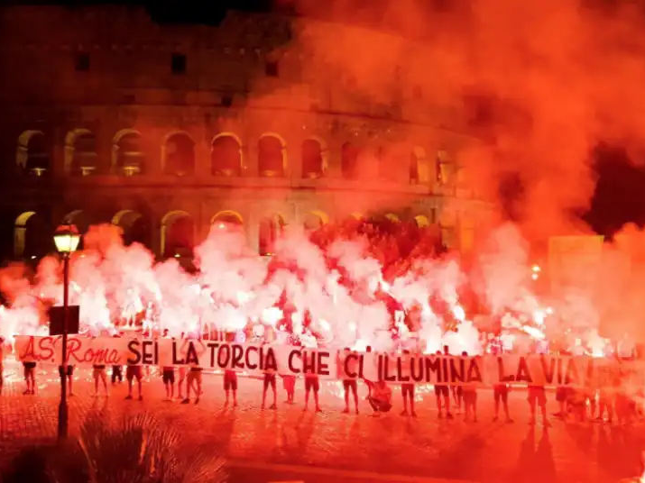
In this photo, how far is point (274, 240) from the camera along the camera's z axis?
30.5m

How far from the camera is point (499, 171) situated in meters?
30.7

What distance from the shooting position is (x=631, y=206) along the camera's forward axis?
43.4ft

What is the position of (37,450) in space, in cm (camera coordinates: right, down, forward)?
(-313, 229, 704)

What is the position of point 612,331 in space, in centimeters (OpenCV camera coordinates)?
(596, 185, 1347)

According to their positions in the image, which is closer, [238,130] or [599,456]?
[599,456]

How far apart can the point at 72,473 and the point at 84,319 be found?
16323 millimetres

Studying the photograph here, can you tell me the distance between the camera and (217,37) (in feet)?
98.1

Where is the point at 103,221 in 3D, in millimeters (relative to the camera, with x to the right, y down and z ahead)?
(-10099, -935, 29603)

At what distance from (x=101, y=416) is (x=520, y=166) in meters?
13.3

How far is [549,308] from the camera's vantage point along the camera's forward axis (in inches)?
754

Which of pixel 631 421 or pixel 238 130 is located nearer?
pixel 631 421

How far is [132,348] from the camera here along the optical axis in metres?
13.8

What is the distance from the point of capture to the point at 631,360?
11108 millimetres

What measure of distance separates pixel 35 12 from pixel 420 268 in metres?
20.8

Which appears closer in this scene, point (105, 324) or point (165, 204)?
point (105, 324)

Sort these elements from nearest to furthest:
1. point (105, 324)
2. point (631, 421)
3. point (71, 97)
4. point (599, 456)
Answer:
point (599, 456) → point (631, 421) → point (105, 324) → point (71, 97)

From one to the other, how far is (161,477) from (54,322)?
5.42 m

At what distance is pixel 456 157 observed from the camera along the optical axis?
3590cm

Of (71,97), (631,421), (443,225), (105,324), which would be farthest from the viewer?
(443,225)

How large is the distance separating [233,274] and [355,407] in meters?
11.8

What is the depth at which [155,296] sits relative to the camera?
2344 cm

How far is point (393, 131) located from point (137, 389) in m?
21.7
